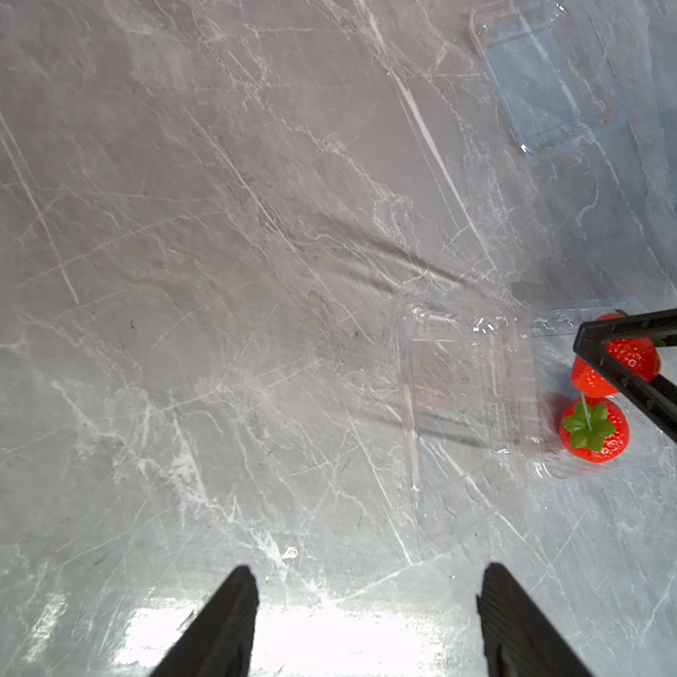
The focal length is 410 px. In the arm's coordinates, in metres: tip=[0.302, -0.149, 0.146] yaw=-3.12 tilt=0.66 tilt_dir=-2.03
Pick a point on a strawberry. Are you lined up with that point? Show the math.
Strawberry: pixel (596, 429)
Going straight down, the gripper lands at: (289, 483)
Error right in the image ≈ 0.180 m
Error up in the image ≈ 0.025 m
Image right, in the arm's axes = (cos(yaw), sin(yaw)) = (cos(-3.12), sin(-3.12)) = (-1.000, -0.022)
Image up, in the arm's axes = (-sin(yaw), cos(yaw)) = (0.022, -1.000)
Move = error right × image right + error up × image up = 0.180 × (-1.000, -0.022) + 0.025 × (0.022, -1.000) = (-0.179, -0.029) m
New position = tip + move = (0.302, -0.149) + (-0.179, -0.029) = (0.123, -0.178) m
Distance to move = √((-0.179)² + (-0.029)²) = 0.181 m
Lined up (within 0.02 m)? 0.181 ≥ 0.02, so no
